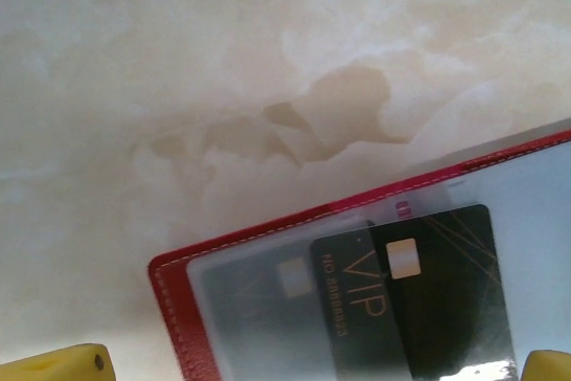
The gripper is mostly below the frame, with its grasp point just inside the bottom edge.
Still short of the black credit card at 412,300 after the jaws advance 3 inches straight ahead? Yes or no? No
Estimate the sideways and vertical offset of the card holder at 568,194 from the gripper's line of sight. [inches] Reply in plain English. Go 3.2 inches to the right and 0.8 inches up.
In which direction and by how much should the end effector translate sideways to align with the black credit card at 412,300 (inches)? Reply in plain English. 1.1 inches to the right.
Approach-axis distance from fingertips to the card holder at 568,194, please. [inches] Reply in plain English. 2.2 inches ahead.
